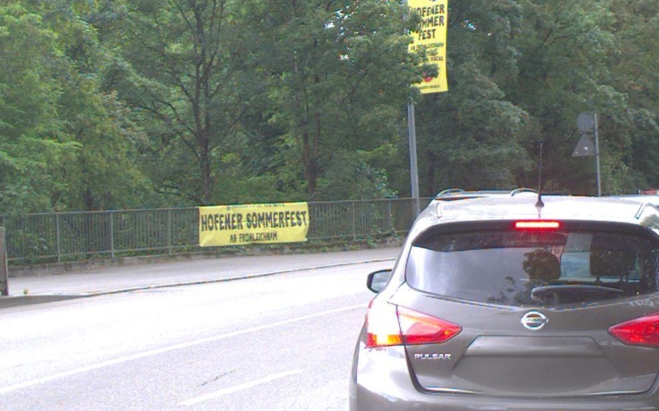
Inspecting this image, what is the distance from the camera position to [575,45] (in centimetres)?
7108

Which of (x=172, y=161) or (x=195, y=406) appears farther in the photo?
(x=172, y=161)

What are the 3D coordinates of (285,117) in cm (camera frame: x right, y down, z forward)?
(-126, -251, 6529)

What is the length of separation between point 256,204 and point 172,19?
7083 millimetres

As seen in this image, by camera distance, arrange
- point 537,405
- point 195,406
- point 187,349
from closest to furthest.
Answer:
point 537,405 → point 195,406 → point 187,349

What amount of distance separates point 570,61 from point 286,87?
17.5 metres

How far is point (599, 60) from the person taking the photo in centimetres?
7174

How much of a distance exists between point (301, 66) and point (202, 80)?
2.51 meters

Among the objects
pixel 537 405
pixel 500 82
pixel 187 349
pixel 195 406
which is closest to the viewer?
pixel 537 405

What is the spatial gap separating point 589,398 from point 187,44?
46.4 meters

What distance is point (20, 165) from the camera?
4387 centimetres

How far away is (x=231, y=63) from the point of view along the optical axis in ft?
187

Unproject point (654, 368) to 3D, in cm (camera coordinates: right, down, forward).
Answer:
(144, 72, 1003)

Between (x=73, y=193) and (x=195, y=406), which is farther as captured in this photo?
(x=73, y=193)

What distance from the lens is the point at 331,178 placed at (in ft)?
190

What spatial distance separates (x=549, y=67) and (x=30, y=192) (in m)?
30.6

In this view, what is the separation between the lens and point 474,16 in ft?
219

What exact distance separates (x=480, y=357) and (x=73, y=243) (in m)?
35.8

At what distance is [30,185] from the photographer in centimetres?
4412

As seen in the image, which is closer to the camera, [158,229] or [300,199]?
[158,229]

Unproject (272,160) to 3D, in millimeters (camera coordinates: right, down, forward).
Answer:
(-1692, -1332, 67607)

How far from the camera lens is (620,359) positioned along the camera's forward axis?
10.0 m

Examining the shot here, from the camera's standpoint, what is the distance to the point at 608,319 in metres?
10.1
